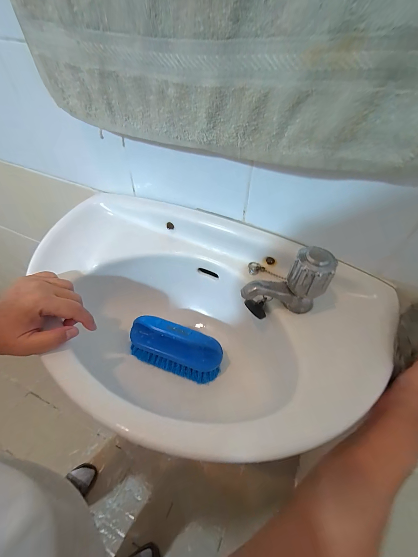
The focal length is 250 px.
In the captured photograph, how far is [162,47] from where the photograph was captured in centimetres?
23.0

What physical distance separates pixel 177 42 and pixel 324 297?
32.8 centimetres

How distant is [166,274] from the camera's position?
1.376 ft

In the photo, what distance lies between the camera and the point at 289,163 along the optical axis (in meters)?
0.246

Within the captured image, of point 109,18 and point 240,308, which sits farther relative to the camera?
point 240,308

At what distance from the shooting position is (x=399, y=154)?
206mm

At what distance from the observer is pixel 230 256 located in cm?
38.7

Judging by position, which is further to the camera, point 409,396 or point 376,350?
point 376,350

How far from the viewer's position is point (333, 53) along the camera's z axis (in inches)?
7.17

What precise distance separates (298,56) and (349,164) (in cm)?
9.7

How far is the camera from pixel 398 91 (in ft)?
0.606

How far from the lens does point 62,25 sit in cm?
26.3

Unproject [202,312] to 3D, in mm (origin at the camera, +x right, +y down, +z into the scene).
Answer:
(-12, 60, 436)

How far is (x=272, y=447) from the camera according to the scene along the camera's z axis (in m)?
0.227

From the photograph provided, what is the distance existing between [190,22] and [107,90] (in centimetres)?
12.5

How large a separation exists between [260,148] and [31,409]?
59.77 inches

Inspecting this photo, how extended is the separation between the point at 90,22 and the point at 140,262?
27.7 centimetres

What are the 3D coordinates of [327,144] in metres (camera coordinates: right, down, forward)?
(0.105, -0.119, 0.218)

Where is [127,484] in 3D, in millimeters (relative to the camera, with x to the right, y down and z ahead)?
(-324, 818, 975)

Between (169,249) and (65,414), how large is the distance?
1.198 m

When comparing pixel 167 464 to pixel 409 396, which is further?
pixel 167 464

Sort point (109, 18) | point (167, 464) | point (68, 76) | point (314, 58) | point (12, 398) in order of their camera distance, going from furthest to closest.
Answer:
point (12, 398)
point (167, 464)
point (68, 76)
point (109, 18)
point (314, 58)

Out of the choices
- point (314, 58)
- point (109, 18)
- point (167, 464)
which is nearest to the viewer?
point (314, 58)
